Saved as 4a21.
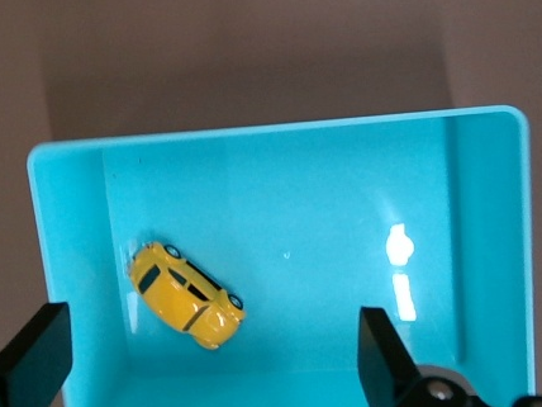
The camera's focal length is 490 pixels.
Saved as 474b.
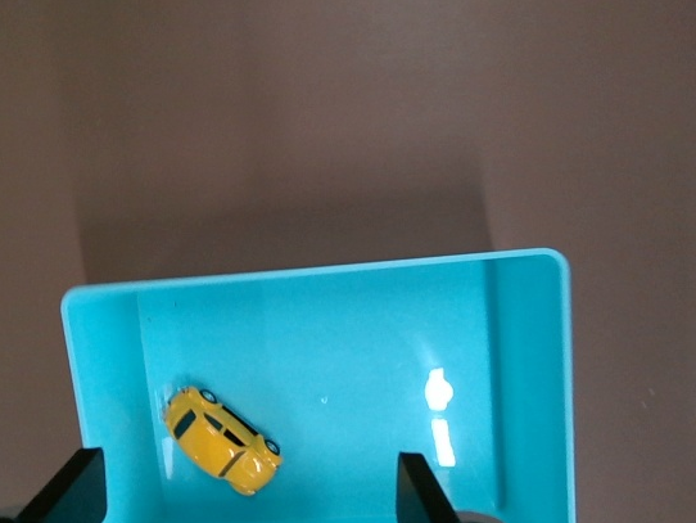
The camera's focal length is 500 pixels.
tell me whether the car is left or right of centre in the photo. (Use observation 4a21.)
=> left
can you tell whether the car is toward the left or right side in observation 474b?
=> left
